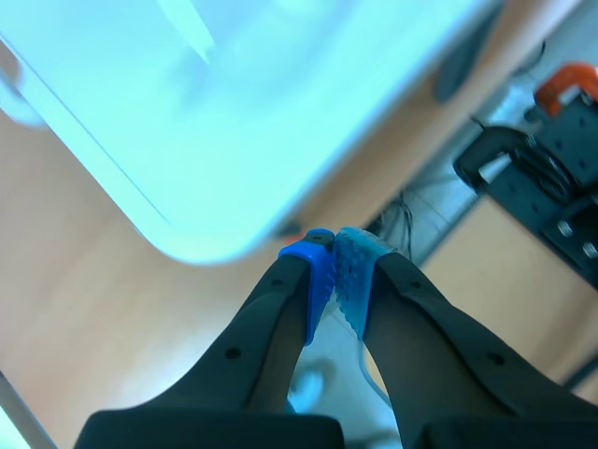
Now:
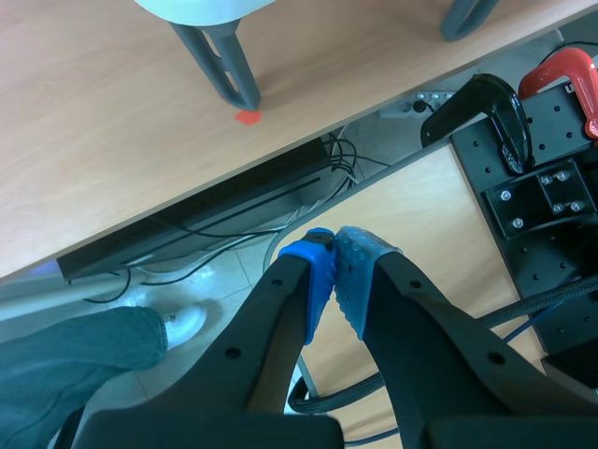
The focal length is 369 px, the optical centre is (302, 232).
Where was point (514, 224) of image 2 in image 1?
[586, 250]
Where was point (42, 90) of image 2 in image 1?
[134, 281]
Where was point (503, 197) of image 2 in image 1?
[562, 231]
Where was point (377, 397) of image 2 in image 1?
out of view
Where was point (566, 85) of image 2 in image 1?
[583, 97]
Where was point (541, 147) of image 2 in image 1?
[581, 164]
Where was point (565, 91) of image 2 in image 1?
[585, 103]
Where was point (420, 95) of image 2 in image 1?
hidden
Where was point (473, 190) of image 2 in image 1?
[529, 230]
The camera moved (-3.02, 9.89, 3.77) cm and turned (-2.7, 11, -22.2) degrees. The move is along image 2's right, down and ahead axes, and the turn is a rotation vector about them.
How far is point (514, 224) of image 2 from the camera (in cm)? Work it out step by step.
Same point in image 1: (586, 250)
Lens distortion: small
Without the rotation = (586, 250) rotated by (2.7, -11, 22.2) degrees = (466, 313)
Shift in y = 313 − 224 = 89 px
Pixels from centre = 313 − 232 = 81 px
Depth = (focal length × move down − pixels from centre × move ahead) ÷ shift = (369 × 9.89 − 81 × 3.77) ÷ 89 = (3649.41 − 305.37) ÷ 89 = 3344.04 ÷ 89 = 37.6 cm
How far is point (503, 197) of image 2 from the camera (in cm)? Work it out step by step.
Same point in image 1: (562, 231)
Lens distortion: small
Without the rotation = (562, 231) rotated by (2.7, -11, 22.2) degrees = (455, 290)
Shift in y = 290 − 197 = 93 px
Pixels from centre = 290 − 232 = 58 px
Depth = (focal length × move down − pixels from centre × move ahead) ÷ shift = (369 × 9.89 − 58 × 3.77) ÷ 93 = (3649.41 − 218.66) ÷ 93 = 3430.75 ÷ 93 = 36.9 cm
